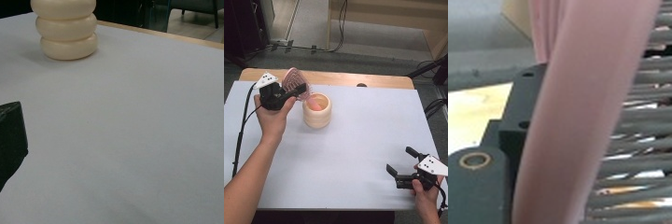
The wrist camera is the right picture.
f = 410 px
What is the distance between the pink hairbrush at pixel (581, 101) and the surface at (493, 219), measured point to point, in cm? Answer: 2.4 centimetres
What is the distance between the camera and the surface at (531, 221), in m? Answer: 0.065 metres
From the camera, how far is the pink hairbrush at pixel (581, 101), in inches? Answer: 2.2 inches
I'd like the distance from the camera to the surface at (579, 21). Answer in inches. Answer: 2.0 inches
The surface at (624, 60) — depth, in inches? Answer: 2.1 inches
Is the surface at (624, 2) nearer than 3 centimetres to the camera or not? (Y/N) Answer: N
